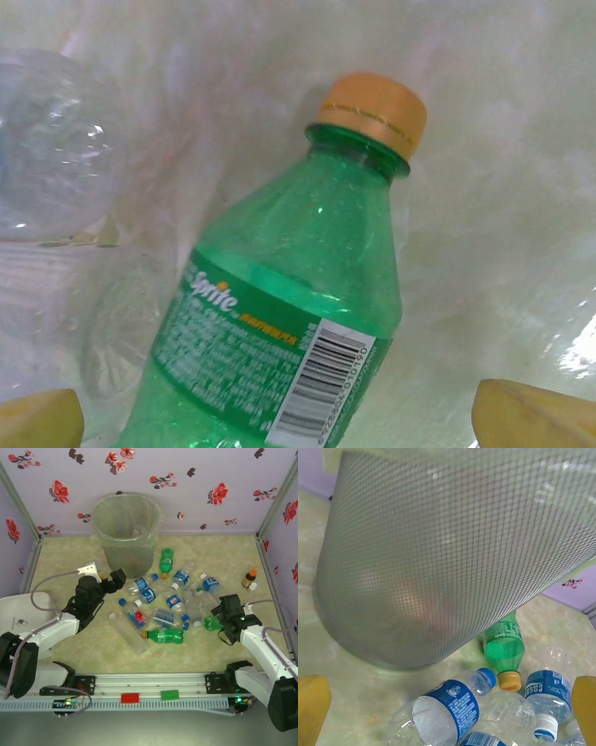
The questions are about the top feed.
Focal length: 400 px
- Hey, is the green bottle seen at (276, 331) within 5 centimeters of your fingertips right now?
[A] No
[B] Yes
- B
